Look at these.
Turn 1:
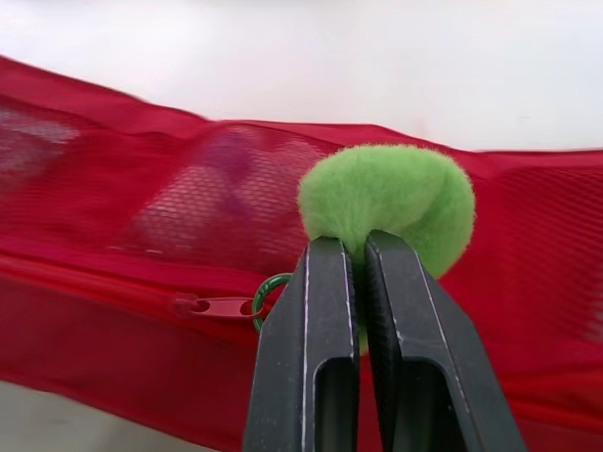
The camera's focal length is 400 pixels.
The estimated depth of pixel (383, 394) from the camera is 6cm.
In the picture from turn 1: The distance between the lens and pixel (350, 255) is 9cm.
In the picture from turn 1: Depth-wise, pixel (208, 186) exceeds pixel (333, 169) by 7cm.
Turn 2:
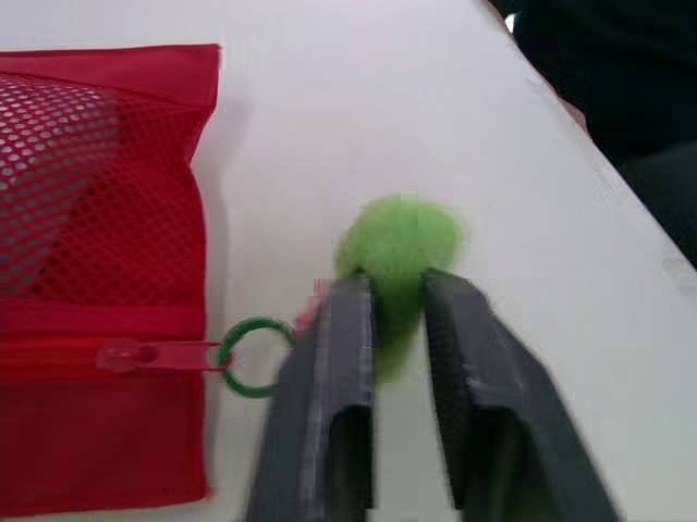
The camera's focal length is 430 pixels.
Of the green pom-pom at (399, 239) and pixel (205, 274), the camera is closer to the green pom-pom at (399, 239).
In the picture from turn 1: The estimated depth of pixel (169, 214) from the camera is 16cm.
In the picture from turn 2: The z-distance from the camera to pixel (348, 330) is 7cm.
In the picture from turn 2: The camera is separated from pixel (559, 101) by 30cm.
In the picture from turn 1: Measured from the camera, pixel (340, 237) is 9cm away.
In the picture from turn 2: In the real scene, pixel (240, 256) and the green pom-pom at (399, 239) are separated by 8cm, point to point.
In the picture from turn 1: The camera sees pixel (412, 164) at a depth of 10cm.
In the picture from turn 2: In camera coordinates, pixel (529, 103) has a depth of 28cm.
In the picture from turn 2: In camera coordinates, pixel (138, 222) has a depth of 14cm.
